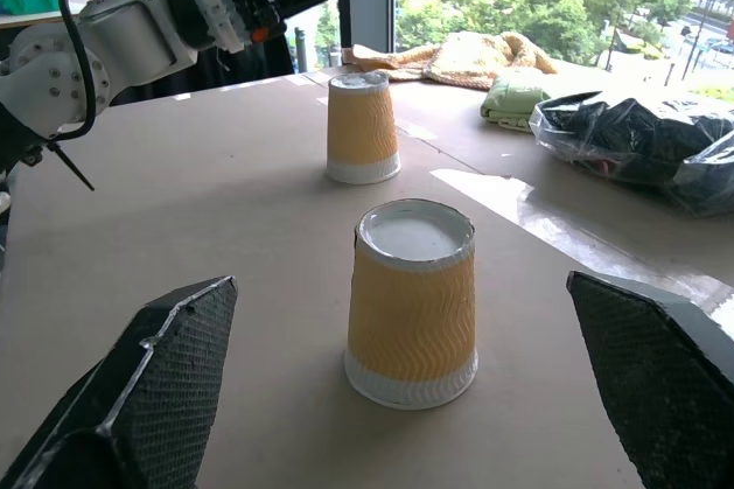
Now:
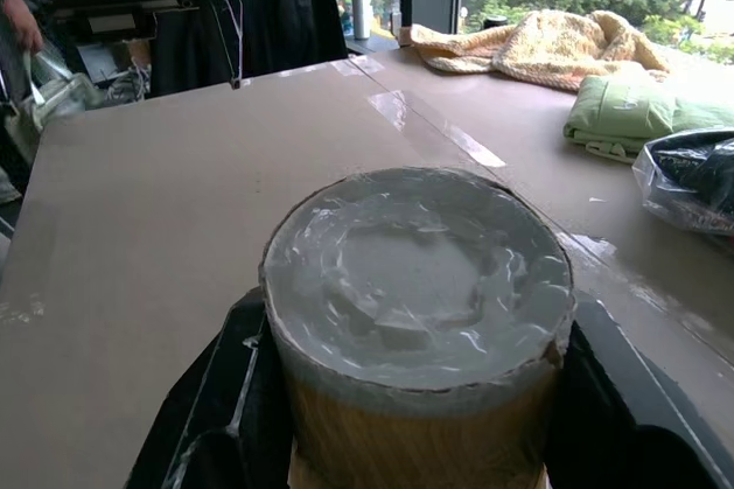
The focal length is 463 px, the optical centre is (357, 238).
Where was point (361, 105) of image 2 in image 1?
[312, 104]
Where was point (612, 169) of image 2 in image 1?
[519, 137]
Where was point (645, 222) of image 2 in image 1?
[544, 166]
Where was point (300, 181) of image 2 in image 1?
[265, 153]
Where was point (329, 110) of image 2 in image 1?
[286, 107]
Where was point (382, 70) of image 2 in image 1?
[330, 80]
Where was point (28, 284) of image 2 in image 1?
[25, 230]
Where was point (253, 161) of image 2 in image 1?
[222, 142]
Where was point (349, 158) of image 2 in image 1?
[306, 137]
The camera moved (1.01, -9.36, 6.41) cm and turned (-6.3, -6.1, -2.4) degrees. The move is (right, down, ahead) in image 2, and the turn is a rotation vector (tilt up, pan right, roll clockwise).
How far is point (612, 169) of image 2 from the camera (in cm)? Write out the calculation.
Same point in image 1: (519, 137)
Lens distortion: small
Without the rotation = (519, 137) rotated by (6.3, 6.1, 2.4) degrees = (588, 85)
Shift in y = 85 - 169 = -84 px
Pixels from centre = 85 - 238 = -153 px
Depth = (focal length * move down - pixels from centre * move ahead) / shift = (463 * (-9.36) - (-153) * 6.41) / (-84) = (-4333.68 - (-980.73)) / (-84) = -3352.95 / (-84) = 39.9 cm
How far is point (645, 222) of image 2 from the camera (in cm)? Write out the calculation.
Same point in image 1: (544, 166)
Lens distortion: small
Without the rotation = (544, 166) rotated by (6.3, 6.1, 2.4) degrees = (614, 117)
Shift in y = 117 - 222 = -105 px
Pixels from centre = 117 - 238 = -121 px
Depth = (focal length * move down - pixels from centre * move ahead) / shift = (463 * (-9.36) - (-121) * 6.41) / (-105) = (-4333.68 - (-775.61)) / (-105) = -3558.07 / (-105) = 33.9 cm
